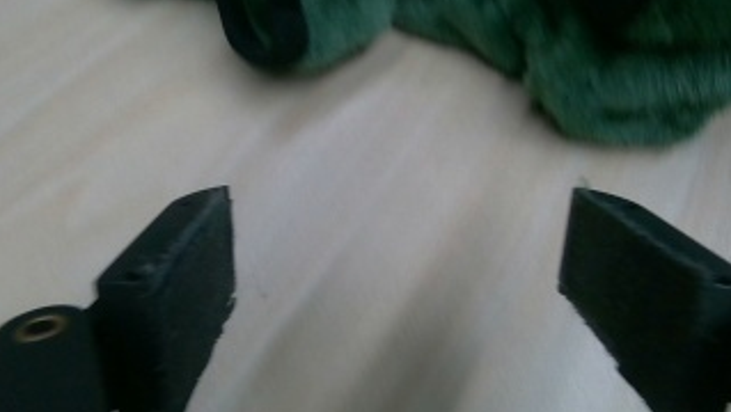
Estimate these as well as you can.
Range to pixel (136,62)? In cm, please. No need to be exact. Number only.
17
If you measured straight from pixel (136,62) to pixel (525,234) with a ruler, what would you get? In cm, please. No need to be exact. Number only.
14
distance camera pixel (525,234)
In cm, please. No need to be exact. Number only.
15
